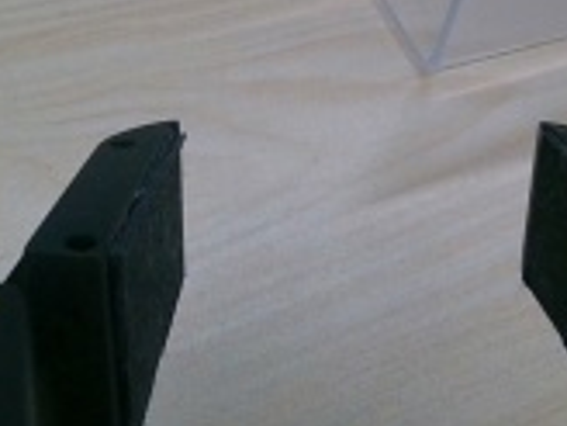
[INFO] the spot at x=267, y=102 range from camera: 0.185 m
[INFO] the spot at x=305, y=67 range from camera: 0.192 m
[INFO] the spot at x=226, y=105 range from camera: 0.183 m
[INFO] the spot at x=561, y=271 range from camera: 0.103 m
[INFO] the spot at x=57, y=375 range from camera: 0.079 m
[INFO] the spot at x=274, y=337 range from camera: 0.154 m
